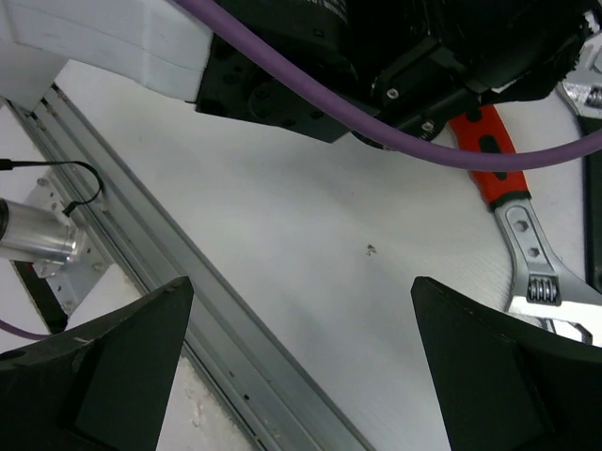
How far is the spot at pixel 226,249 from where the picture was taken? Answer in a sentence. The distance from the camera to the spot at pixel 226,249 is 37.7 cm.
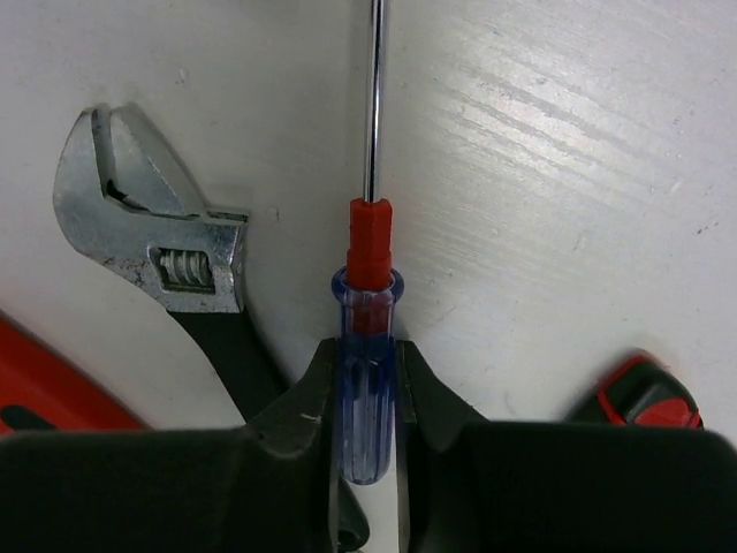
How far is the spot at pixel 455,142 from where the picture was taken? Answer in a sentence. The distance from the camera to the spot at pixel 455,142 is 11.9 cm.
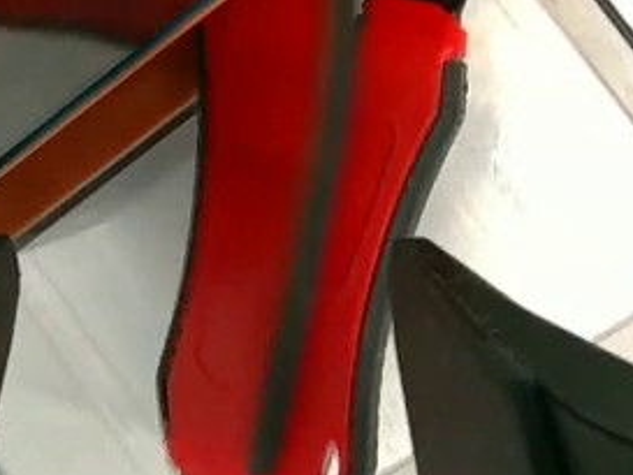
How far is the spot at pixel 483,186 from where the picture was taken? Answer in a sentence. The distance from the camera to the spot at pixel 483,186 is 31.5 cm.
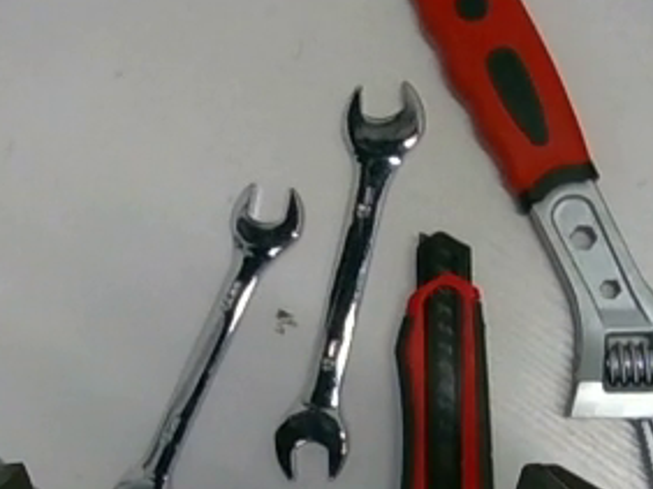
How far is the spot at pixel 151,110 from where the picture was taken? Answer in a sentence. The distance from the camera to the spot at pixel 151,110 is 38.5 cm.
